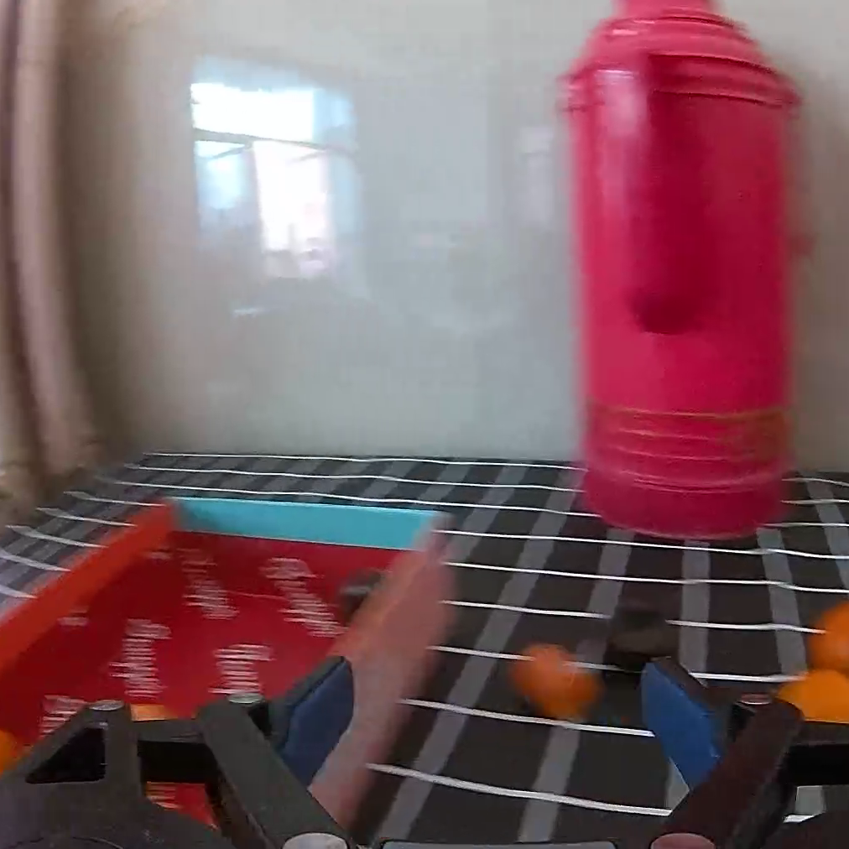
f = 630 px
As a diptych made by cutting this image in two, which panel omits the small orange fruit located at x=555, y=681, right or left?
Left
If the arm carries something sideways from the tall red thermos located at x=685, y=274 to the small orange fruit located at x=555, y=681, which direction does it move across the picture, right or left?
Left
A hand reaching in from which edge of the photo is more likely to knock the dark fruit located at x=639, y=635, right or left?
Right
